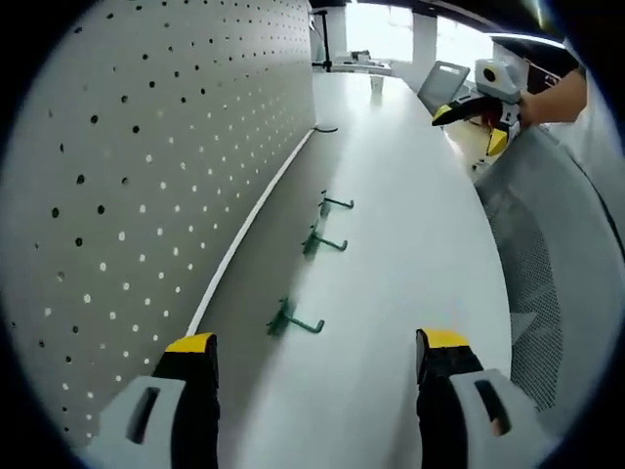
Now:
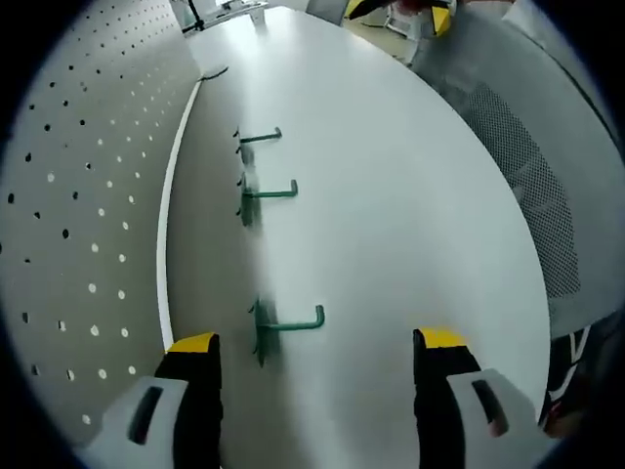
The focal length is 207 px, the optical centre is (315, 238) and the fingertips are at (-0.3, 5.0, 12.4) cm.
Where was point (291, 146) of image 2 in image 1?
[357, 217]
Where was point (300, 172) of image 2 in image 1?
[355, 236]
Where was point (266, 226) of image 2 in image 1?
[316, 260]
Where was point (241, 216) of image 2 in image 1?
[304, 246]
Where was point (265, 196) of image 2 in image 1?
[323, 242]
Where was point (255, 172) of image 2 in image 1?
[325, 224]
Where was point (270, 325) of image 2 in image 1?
[287, 315]
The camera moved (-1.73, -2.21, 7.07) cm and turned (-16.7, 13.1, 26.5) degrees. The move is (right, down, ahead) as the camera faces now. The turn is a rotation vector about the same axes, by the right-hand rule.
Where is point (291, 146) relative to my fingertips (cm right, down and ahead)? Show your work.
Match in image 1: (357, 217)
Lens distortion: small
Without the rotation = (357, 217) rotated by (16.7, -13.1, -26.5) degrees = (283, 148)
Parallax in x = 283 - 291 = -8 px, too small to triangulate
Depth ≈ 17.4 cm
Right of the camera ≈ -2.1 cm
Down from the camera ≈ -8.4 cm
From the fingertips = (right, down, depth) - fingertips = (-2.1, -8.4, 17.4) - (-0.3, 5.0, 12.4) = (-1.8, -13.4, 5.0) cm
Between the fingers? no
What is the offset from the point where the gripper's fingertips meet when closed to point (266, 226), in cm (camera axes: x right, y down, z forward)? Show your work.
Match in image 1: (316, 260)
Lens distortion: small
Without the rotation = (316, 260) rotated by (16.7, -13.1, -26.5) degrees = (265, 209)
Parallax in y = 209 - 226 = -17 px
Pixels from centre = 209 - 238 = -29 px
Depth = (focal length · move down - pixels from centre · move ahead) / parallax = (207 · (-2.21) - (-29) · 7.07) / (-17) = (-457.47 - (-205.03)) / (-17) = -252.44 / (-17) = 14.8 cm
Right of the camera = (x - centre x) · depth / focal length = (266 - 315) · 14.8 / 207 = -3.5 cm
Down from the camera = (y - centre y) · depth / focal length = (226 - 238) · 14.8 / 207 = -0.9 cm
From the fingertips = (right, down, depth) - fingertips = (-3.5, -0.9, 14.8) - (-0.3, 5.0, 12.4) = (-3.2, -5.9, 2.4) cm
Between the fingers? no
